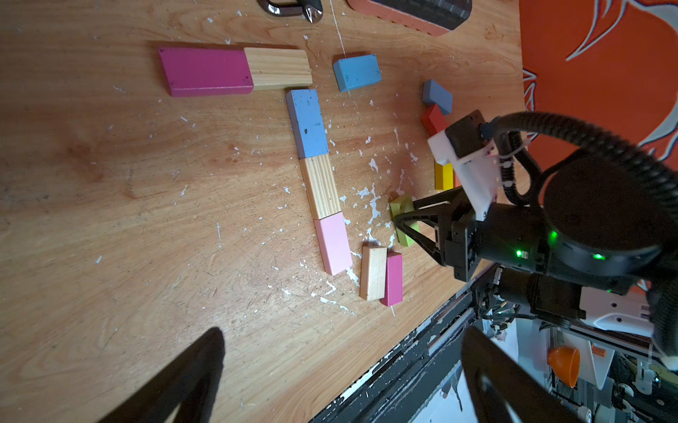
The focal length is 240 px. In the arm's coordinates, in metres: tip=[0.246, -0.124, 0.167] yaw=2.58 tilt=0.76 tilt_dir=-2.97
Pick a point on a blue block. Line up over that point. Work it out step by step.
Blue block: at (307, 122)
Going straight down, the gripper lands at: (247, 265)
Error right in the picture ≈ 0.051 m
Error up in the picture ≈ 0.128 m
Picture right, in the arm's axes = (cos(yaw), sin(yaw)) = (cos(2.58), sin(2.58)) = (-0.846, 0.533)
Picture up, in the arm's axes = (-sin(yaw), cos(yaw)) = (-0.533, -0.846)
Move = error right × picture right + error up × picture up = 0.051 × (-0.846, 0.533) + 0.128 × (-0.533, -0.846) = (-0.111, -0.081) m
New position = tip + move = (0.246, -0.124) + (-0.111, -0.081) = (0.135, -0.205) m
Distance to move = √((-0.111)² + (-0.081)²) = 0.137 m
Lined up before the move (within 0.02 m)? 0.137 ≥ 0.02, so no
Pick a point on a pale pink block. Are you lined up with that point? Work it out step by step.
Pale pink block: at (333, 244)
Going straight down, the gripper lands at: (247, 265)
Error right in the picture ≈ 0.083 m
Error up in the picture ≈ 0.013 m
Picture right, in the arm's axes = (cos(yaw), sin(yaw)) = (cos(2.58), sin(2.58)) = (-0.846, 0.533)
Picture up, in the arm's axes = (-sin(yaw), cos(yaw)) = (-0.533, -0.846)
Move = error right × picture right + error up × picture up = 0.083 × (-0.846, 0.533) + 0.013 × (-0.533, -0.846) = (-0.077, 0.033) m
New position = tip + move = (0.246, -0.124) + (-0.077, 0.033) = (0.169, -0.091) m
Distance to move = √((-0.077)² + 0.033²) = 0.084 m
Lined up (within 0.02 m)? 0.084 ≥ 0.02, so no
